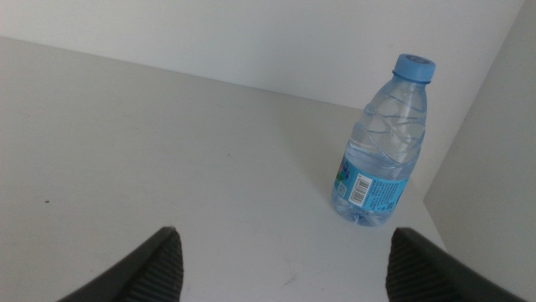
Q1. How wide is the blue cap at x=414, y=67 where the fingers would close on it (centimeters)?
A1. roughly 3.1 cm

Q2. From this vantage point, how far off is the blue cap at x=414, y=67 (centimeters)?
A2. roughly 31.7 cm

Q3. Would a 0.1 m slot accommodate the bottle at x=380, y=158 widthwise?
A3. yes

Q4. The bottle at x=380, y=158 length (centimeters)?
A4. roughly 17.3 cm

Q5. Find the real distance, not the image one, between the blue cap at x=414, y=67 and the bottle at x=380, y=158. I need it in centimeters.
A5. roughly 8.5 cm

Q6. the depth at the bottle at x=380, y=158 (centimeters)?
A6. roughly 35.2 cm

